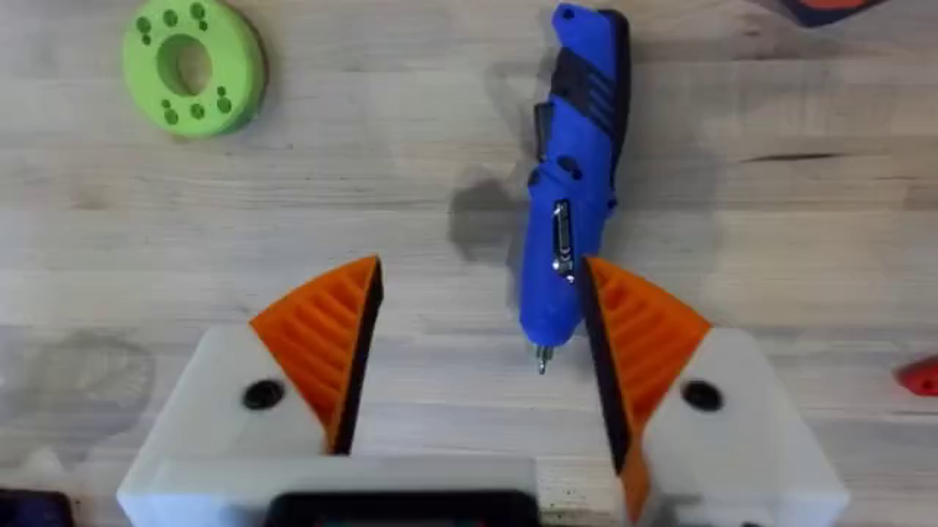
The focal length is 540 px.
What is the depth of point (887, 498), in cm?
37.8
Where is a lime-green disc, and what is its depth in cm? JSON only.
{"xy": [202, 114], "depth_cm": 35.4}
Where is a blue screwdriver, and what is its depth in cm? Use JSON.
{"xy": [581, 119], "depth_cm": 30.6}
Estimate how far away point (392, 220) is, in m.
0.371
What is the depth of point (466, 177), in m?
0.359
